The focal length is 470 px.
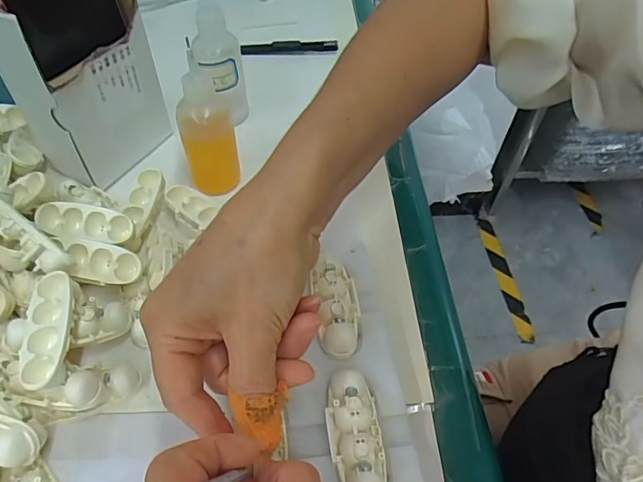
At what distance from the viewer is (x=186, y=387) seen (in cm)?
19.9

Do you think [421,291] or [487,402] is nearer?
[421,291]

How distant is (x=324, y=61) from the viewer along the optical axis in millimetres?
468

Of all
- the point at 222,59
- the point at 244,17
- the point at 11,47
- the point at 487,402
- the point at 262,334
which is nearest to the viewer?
the point at 262,334

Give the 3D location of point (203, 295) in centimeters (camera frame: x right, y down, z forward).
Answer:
(-4.7, 2.2, 18.5)

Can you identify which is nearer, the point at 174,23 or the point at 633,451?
the point at 633,451

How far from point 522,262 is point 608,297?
22.2 cm

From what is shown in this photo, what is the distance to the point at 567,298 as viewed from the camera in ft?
4.186

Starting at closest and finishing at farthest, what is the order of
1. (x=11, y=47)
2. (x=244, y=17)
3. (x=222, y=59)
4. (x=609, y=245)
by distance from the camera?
(x=11, y=47) → (x=222, y=59) → (x=244, y=17) → (x=609, y=245)

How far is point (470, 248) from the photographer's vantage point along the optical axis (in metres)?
1.430

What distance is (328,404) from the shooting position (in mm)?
235

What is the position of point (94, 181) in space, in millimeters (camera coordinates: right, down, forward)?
(-167, -44, 336)

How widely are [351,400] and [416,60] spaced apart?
183 mm

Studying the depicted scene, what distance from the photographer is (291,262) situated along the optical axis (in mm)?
192

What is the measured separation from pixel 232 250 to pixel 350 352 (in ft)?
0.327

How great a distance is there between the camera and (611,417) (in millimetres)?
231

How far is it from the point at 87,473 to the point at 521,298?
1242 mm

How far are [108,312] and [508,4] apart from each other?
28.0cm

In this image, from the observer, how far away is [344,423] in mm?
224

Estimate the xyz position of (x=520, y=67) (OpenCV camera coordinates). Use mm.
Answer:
(115, -101, 281)

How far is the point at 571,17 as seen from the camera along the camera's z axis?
25.5cm

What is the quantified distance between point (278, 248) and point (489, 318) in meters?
1.204

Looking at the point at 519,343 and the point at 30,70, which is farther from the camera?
the point at 519,343
